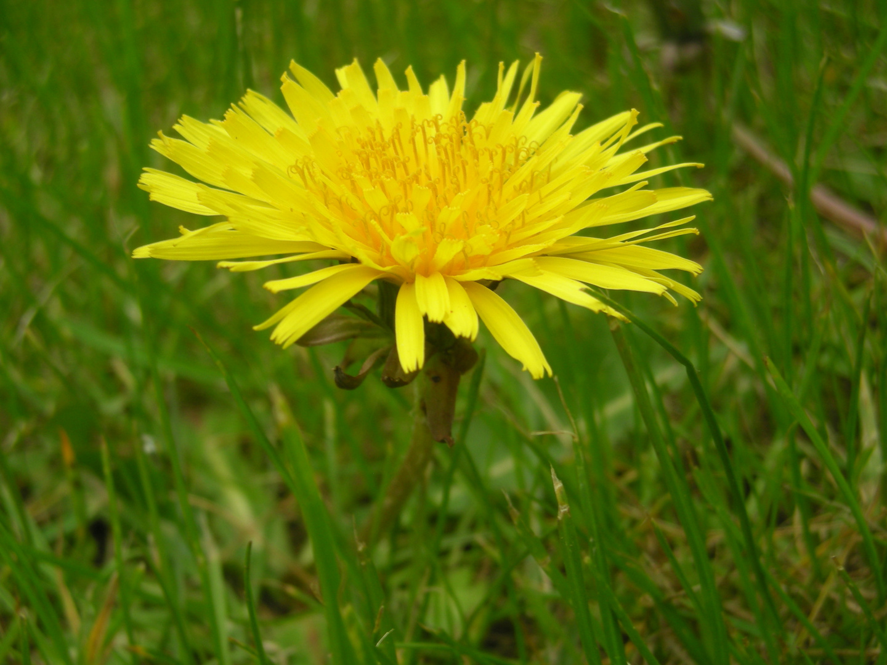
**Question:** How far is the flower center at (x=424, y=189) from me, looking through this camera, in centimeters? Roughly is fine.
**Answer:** Approximately 7 cm.

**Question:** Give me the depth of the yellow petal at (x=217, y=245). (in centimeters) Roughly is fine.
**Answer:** Around 7 cm.

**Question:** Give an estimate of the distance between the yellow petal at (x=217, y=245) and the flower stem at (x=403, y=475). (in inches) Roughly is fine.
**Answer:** ~1 in

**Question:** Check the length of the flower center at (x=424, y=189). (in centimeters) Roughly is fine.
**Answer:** I'd guess 2 cm.

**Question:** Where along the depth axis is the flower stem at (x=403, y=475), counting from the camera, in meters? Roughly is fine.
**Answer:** 0.08 m.

